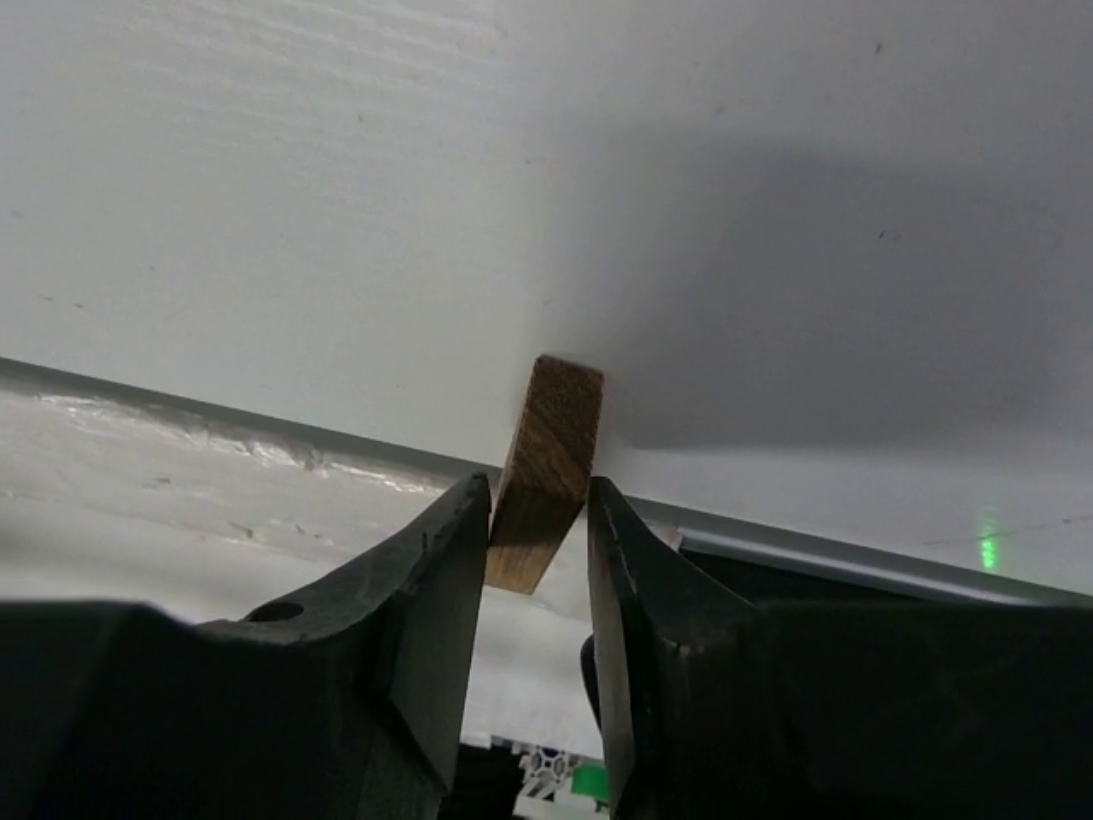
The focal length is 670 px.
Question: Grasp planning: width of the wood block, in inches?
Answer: 0.6

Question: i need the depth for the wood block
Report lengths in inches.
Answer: 5.2

